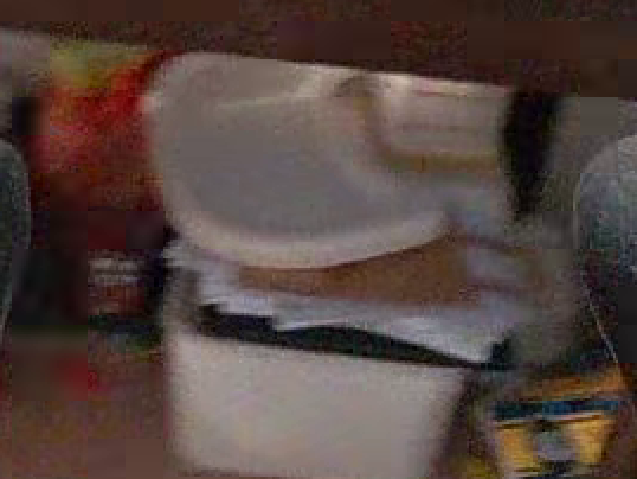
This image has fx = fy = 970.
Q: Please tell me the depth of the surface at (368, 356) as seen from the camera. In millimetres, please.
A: In camera coordinates, the surface at (368, 356) has a depth of 986 millimetres.
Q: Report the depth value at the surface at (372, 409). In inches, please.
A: In camera coordinates, the surface at (372, 409) has a depth of 40.6 inches.
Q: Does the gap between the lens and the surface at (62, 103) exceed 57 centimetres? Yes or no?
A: yes
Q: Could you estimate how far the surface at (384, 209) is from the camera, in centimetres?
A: From the lens, the surface at (384, 209) is about 105.9 centimetres away.
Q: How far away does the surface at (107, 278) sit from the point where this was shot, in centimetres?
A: Measured from the camera, the surface at (107, 278) is 124.0 centimetres away.
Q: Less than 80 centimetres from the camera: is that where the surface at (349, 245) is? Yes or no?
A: no
